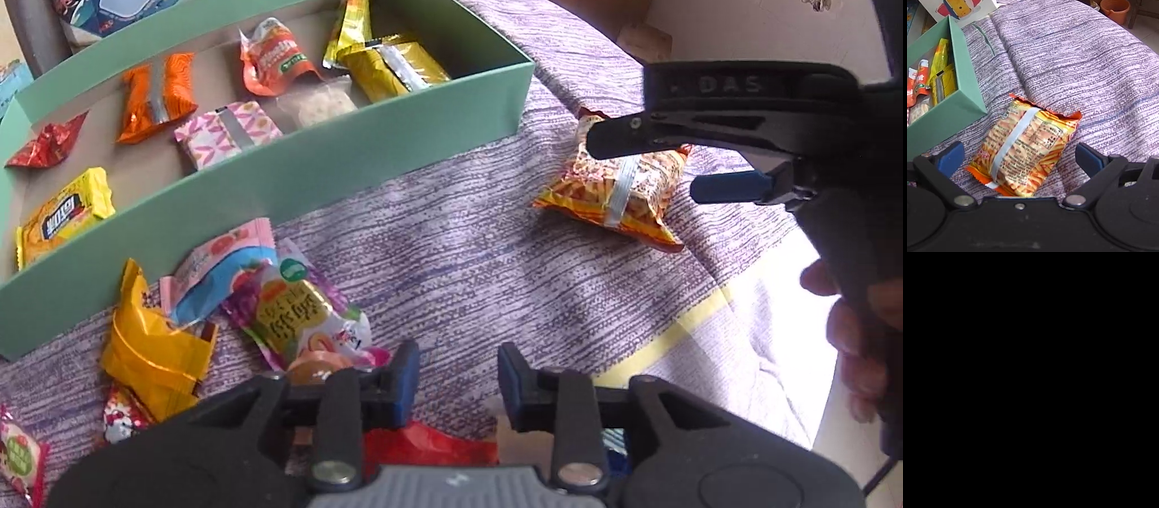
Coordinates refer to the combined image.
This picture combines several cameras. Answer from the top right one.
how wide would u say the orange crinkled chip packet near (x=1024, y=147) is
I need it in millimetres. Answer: 72 mm.
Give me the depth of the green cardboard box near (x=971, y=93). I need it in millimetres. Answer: 222 mm.
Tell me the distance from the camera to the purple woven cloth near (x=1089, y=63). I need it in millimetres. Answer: 232 mm.
